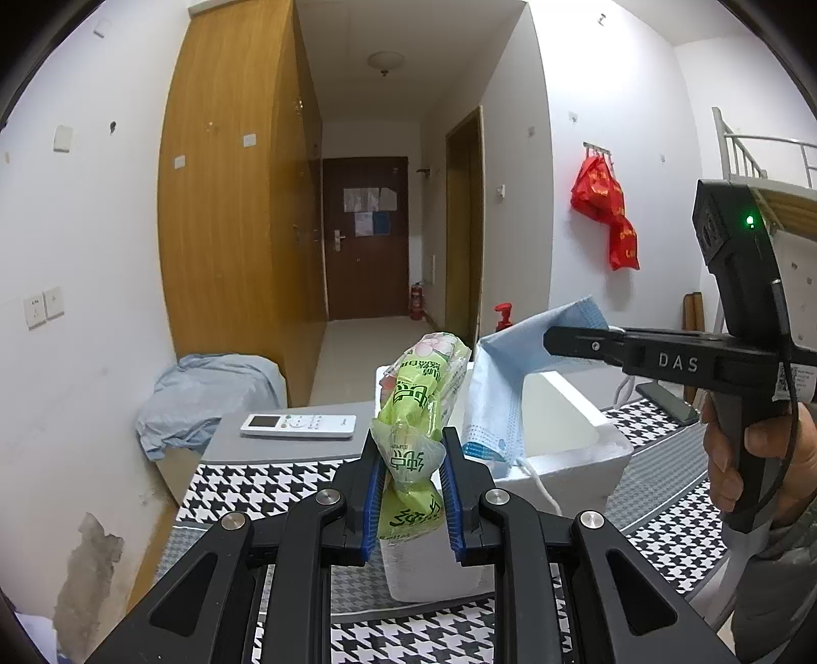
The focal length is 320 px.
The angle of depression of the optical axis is 17 degrees.
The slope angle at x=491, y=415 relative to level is 45 degrees.
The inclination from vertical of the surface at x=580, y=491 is 0 degrees.
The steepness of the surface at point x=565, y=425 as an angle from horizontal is 86 degrees.
